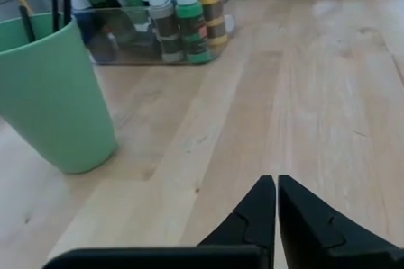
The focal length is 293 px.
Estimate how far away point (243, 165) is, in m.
0.250
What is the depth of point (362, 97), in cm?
30.6
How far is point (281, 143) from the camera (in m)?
0.266
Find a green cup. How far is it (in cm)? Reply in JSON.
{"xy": [36, 87], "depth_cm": 19.9}
